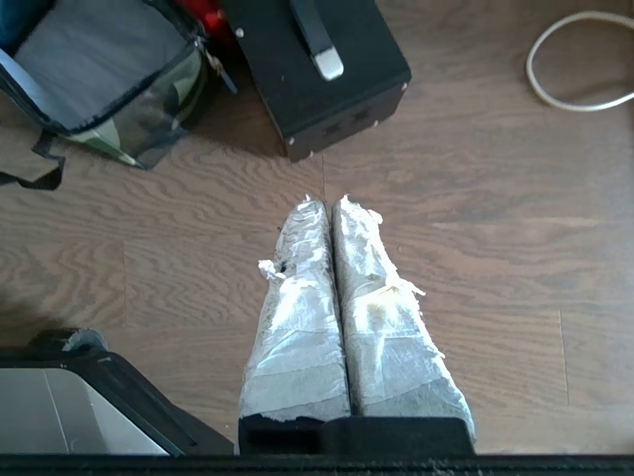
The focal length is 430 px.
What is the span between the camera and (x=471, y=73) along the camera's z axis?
63.9 centimetres

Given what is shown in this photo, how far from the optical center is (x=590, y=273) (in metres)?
0.61

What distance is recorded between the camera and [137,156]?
58.1cm

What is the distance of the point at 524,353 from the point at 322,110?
0.43m

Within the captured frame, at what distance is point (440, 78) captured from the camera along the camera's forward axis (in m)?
0.64

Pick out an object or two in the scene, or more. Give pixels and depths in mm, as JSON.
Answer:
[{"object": "bag", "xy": [98, 60], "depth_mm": 636}, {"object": "case", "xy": [329, 86], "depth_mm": 493}]

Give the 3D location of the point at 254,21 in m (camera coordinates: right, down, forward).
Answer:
(-0.075, -0.257, 0.500)

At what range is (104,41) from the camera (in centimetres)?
63.8

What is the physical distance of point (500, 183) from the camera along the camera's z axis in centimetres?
62.4

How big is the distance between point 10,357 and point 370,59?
1.564 ft

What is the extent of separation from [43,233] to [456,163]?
0.63 meters

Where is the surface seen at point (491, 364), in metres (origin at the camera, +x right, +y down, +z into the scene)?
(0.240, 0.176, 0.603)

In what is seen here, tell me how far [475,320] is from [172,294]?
1.429ft

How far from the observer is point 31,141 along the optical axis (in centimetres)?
63.5

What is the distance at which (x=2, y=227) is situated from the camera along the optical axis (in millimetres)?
623
